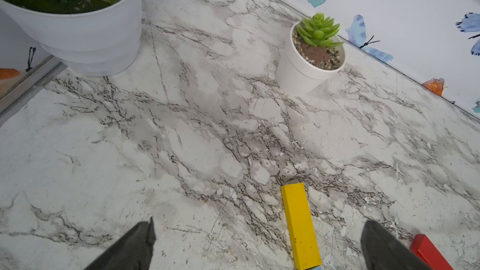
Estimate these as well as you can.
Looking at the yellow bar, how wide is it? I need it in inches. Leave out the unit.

1.3

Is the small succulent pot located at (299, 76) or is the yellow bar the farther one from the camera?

small succulent pot

